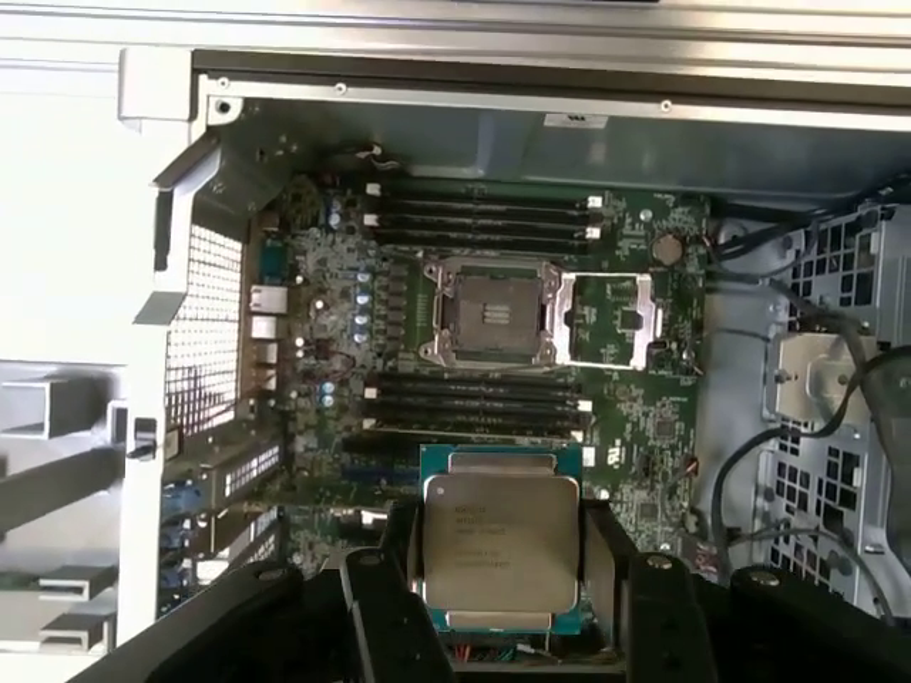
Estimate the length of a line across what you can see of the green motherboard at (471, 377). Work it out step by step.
Actual size ~ 28.0 cm
Edge pixels: (293, 372), (697, 385)
Size in the image = sqrt((697 - 293)**2 + (385 - 372)**2) = 404 px
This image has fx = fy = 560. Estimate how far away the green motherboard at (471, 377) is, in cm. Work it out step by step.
Distance from the camera = focal length * actual size / size in the image = 560 * 28.0 / 404 = 38.8 cm
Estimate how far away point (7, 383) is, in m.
0.403
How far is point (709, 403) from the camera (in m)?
0.405
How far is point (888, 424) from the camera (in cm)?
27.6
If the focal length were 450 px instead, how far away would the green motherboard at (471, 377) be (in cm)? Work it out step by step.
Distance from the camera = focal length * actual size / size in the image = 450 * 28.0 / 404 = 31.2 cm
